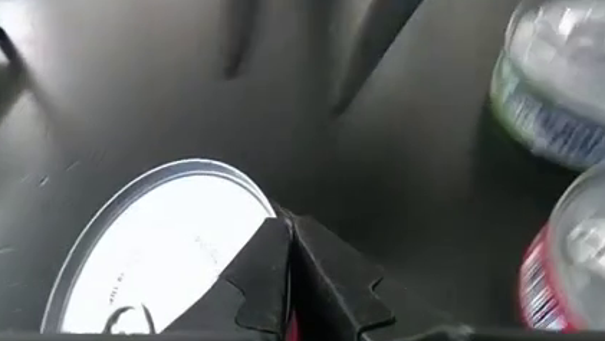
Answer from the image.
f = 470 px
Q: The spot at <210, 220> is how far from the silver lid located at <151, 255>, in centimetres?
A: 2.2 cm
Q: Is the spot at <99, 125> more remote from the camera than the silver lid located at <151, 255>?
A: yep
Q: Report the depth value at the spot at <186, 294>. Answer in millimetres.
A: 125 mm
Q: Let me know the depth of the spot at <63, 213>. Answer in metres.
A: 0.198 m
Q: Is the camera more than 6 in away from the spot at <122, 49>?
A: yep
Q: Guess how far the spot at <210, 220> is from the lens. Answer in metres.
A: 0.133 m
